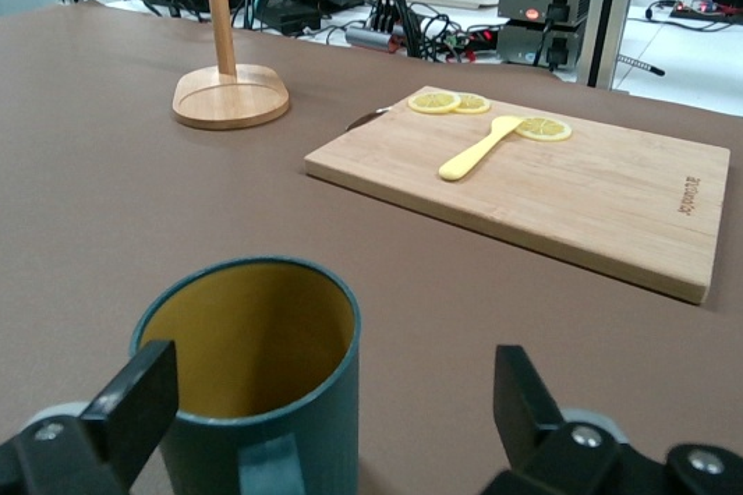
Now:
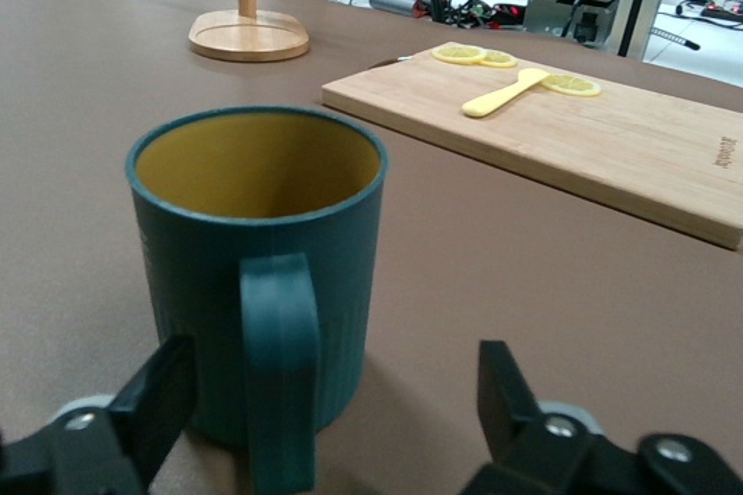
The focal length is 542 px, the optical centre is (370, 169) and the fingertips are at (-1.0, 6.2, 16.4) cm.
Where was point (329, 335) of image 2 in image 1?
[322, 482]
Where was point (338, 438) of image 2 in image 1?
out of view
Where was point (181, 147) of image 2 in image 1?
[177, 310]
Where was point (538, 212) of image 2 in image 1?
[515, 281]
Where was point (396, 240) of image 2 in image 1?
[384, 327]
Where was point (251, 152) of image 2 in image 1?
[240, 299]
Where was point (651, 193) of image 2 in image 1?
[619, 253]
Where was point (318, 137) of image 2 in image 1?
[297, 285]
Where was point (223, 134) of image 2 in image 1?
[212, 289]
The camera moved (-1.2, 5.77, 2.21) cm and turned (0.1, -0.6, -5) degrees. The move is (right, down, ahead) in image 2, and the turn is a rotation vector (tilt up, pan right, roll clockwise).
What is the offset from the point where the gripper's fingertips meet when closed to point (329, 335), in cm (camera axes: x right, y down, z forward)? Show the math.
Match in image 1: (322, 482)
Lens distortion: small
Without the rotation = (322, 482) rotated by (-0.1, 0.6, 5) degrees = (301, 478)
Disparity in y = 478 - 335 = 143 px
Pixels from centre = 478 - 169 = 309 px
Depth = (focal length × move down - pixels from centre × move ahead) / disparity = (542 × 5.77 - 309 × 2.21) / 143 = (3127.34 - 682.89) / 143 = 2444.45 / 143 = 17.1 cm
Right of the camera = (x - centre x) × depth / focal length = (329 - 370) × 17.1 / 542 = -1.3 cm
Down from the camera = (y - centre y) × depth / focal length = (335 - 169) × 17.1 / 542 = 5.2 cm
From the fingertips = (right, down, depth) - fingertips = (-1.3, 5.2, 17.1) - (-1.0, 6.2, 16.4) = (-0.3, -1.0, 0.7) cm
Is that point where the fingertips would close? maybe
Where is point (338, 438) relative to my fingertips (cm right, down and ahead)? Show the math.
Match in image 1: out of view, so can't triangulate
Estimated depth ≈ 19.2 cm
Right of the camera = (x - centre x) × depth / focal length = (338 - 370) × 19.2 / 542 = -1.1 cm
Down from the camera = (y - centre y) × depth / focal length = (438 - 169) × 19.2 / 542 = 9.5 cm
From the fingertips = (right, down, depth) - fingertips = (-1.1, 9.5, 19.2) - (-1.0, 6.2, 16.4) = (-0.1, 3.3, 2.8) cm
Is that point where the fingertips would close? no
